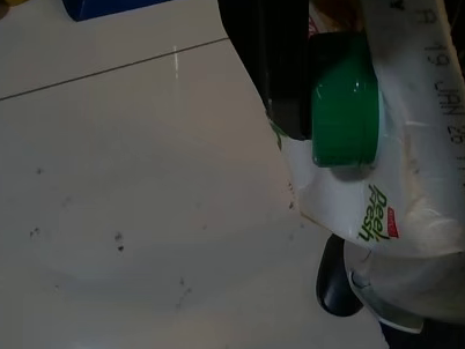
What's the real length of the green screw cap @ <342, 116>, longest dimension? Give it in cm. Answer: Somewhere around 2.5cm.
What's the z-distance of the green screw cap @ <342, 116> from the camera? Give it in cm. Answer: Depth: 8.4cm.
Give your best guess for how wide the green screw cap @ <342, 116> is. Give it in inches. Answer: Somewhere near 0.5in.
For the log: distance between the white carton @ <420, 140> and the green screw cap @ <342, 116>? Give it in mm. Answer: I get 14mm.
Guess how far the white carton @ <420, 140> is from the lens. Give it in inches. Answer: 3.2in, roughly.
